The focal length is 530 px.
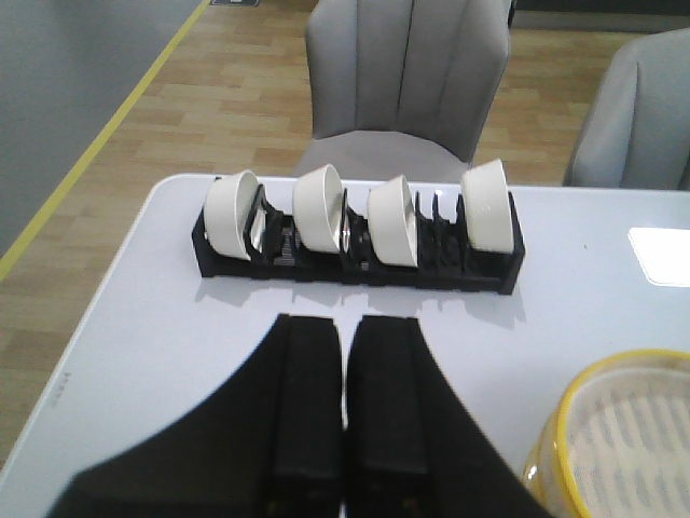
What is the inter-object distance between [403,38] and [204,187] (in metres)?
0.762

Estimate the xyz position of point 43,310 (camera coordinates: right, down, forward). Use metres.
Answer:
(-0.962, 0.239, 1.696)

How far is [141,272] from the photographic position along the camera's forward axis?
0.700m

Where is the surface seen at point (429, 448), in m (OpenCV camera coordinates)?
(0.012, 0.030, 0.076)

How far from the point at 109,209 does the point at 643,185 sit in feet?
5.974

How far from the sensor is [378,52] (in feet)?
4.494

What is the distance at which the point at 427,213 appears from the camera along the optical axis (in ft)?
2.580

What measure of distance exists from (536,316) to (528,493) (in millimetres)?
625

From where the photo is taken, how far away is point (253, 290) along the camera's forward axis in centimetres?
68.0

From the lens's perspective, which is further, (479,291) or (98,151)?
(98,151)

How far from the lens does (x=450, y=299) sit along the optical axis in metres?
0.673

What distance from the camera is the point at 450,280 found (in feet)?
2.200

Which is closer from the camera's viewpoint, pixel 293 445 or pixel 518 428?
pixel 293 445

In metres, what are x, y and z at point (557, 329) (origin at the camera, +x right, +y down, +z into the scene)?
(0.255, 0.114, 0.640)

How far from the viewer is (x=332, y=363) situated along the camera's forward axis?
0.097 meters

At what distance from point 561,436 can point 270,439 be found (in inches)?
14.92

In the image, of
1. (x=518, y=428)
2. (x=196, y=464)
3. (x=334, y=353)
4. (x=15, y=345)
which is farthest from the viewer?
(x=15, y=345)

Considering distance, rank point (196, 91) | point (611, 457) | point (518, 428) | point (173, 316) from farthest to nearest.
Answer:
point (196, 91)
point (173, 316)
point (518, 428)
point (611, 457)

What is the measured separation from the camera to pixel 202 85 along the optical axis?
2.809 m

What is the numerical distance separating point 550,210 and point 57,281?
1.621 meters

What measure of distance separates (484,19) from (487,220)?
2.571 feet

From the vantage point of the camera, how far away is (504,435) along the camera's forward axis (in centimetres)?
54.1

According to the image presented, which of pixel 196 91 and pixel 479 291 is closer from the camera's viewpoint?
pixel 479 291
